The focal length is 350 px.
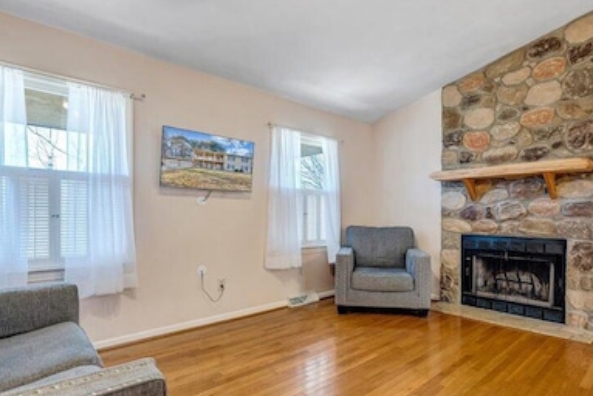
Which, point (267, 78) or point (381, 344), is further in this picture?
point (267, 78)

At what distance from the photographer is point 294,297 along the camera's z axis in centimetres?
379

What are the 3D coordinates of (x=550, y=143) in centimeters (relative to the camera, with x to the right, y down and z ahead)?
(242, -51, 320)

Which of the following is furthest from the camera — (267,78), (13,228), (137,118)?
(267,78)

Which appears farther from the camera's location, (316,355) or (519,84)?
(519,84)

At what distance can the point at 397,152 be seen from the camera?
14.6 feet

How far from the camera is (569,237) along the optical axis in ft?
9.87

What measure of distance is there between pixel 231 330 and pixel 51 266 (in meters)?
1.38

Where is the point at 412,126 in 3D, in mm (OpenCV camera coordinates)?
(1454, -859, 4289)

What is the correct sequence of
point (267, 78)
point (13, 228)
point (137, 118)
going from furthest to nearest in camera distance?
point (267, 78)
point (137, 118)
point (13, 228)

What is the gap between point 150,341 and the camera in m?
2.78

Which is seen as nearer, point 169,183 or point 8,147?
point 8,147

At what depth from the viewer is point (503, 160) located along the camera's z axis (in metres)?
3.48

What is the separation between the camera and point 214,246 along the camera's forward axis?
3.24 metres

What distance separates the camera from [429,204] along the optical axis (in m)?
4.03

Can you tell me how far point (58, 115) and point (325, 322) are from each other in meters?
2.64

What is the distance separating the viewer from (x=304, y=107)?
4.01m

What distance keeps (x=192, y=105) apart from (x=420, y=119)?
2606 millimetres

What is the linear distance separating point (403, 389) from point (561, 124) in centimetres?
284

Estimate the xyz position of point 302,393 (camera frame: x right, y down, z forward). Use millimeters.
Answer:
(47, 1113, 1917)

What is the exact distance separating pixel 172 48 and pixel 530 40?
10.7ft

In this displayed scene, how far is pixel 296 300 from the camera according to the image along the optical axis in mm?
3763

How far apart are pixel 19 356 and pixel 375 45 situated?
10.2 ft
